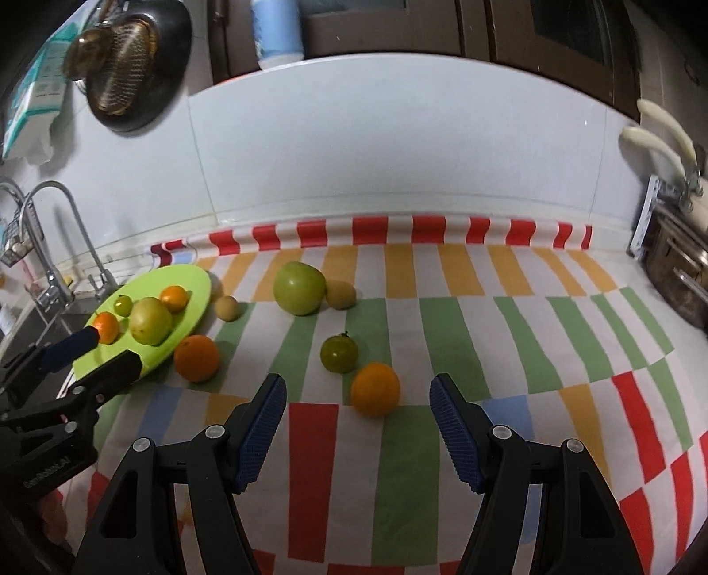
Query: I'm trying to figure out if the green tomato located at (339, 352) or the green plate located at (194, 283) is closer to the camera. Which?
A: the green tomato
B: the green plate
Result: A
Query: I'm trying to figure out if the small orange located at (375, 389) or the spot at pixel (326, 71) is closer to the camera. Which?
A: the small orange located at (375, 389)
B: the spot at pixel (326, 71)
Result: A
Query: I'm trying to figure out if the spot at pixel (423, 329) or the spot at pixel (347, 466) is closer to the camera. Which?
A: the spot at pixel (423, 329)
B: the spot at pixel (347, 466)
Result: B
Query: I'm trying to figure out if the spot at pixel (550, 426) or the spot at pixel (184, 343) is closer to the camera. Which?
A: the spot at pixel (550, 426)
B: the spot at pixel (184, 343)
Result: A
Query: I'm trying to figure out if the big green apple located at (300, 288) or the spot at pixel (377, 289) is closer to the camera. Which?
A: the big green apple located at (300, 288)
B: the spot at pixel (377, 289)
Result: A
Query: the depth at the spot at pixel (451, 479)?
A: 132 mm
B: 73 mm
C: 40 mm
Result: A
